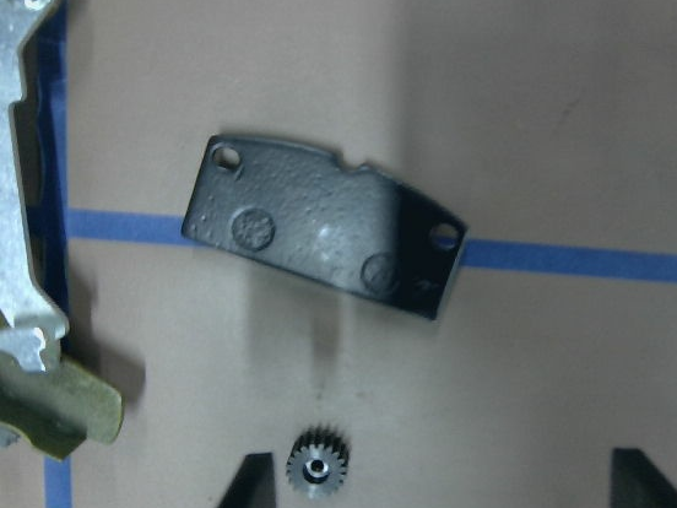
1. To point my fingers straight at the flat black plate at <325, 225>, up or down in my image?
up
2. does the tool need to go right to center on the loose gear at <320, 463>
nope
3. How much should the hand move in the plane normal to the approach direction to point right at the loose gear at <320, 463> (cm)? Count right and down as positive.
[-4.1, 2.3]
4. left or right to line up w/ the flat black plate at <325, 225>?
left
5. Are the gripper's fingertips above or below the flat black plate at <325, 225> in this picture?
below
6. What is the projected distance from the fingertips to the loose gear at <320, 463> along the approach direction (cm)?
4.8
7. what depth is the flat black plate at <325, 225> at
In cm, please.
18.7
